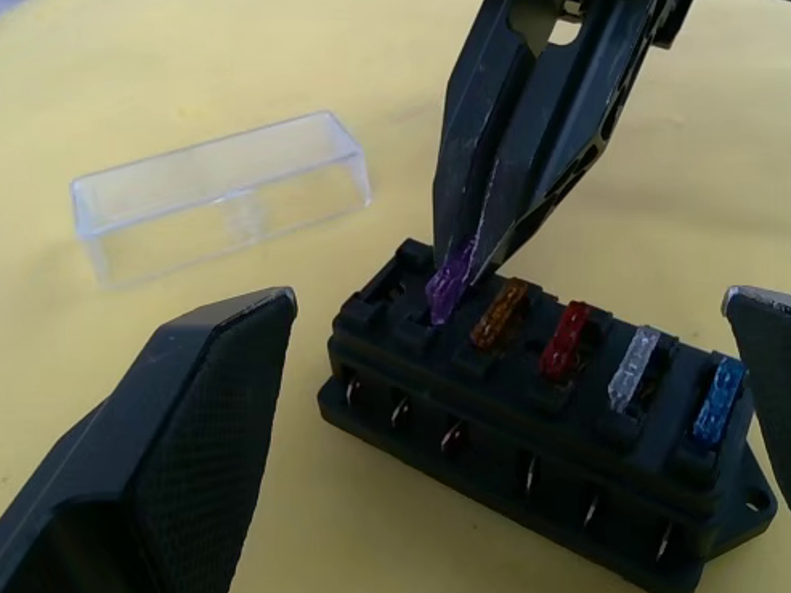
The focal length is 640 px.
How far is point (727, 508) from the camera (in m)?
0.139
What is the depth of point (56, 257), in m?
0.215
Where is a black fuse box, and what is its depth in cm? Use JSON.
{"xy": [623, 484], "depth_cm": 13.1}
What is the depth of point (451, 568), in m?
0.142
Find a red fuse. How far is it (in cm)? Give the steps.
Pixel: (559, 356)
Opposite edges: (549, 378), (585, 305)
Size in the image = sqrt((585 - 549)**2 + (378 - 305)**2) = 81 px
Real size ~ 1.9 cm
Distance from the camera = focal length * real size / size in the image = 640 * 1.9 / 81 = 15.0 cm
